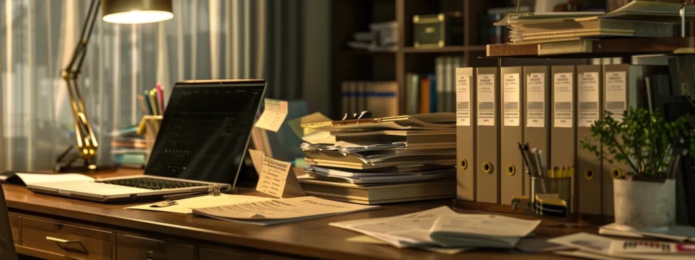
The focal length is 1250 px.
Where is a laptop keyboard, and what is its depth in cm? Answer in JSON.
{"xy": [153, 183], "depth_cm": 261.6}
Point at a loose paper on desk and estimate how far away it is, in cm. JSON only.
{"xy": [281, 210], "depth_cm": 220.8}
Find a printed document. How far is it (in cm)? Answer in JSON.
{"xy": [444, 229], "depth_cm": 189.4}
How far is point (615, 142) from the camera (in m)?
1.982
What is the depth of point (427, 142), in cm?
238.1
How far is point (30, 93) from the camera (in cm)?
341.8
